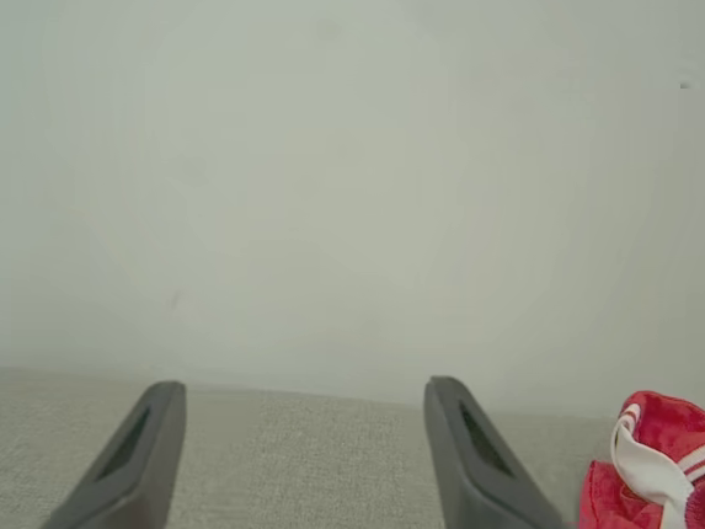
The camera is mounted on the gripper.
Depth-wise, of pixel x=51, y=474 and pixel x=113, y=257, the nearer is pixel x=51, y=474.
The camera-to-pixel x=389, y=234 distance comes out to 0.508 m.
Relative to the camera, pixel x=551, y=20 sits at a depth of 0.463 m.
